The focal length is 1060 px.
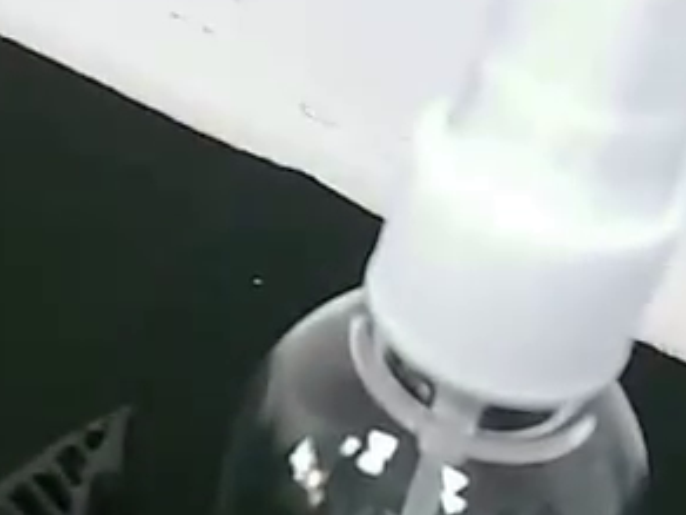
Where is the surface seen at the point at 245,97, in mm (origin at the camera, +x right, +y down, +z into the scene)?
(-28, -46, 303)

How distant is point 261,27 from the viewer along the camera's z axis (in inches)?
11.49

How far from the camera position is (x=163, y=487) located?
197 mm

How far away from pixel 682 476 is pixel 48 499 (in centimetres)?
16.7

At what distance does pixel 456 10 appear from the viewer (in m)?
0.268

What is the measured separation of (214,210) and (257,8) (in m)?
0.065

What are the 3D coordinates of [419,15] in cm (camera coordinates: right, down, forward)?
(1.9, -6.1, 27.2)

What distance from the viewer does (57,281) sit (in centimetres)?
23.0

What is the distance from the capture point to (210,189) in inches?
10.40

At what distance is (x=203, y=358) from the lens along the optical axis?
0.223m

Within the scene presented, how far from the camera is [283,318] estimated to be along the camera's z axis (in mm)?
236

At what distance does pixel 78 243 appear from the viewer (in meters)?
0.241

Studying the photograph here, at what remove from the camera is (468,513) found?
0.094m

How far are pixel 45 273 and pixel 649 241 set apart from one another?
17.4 centimetres

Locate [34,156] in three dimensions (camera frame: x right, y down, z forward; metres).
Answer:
(-0.077, -0.025, 0.261)
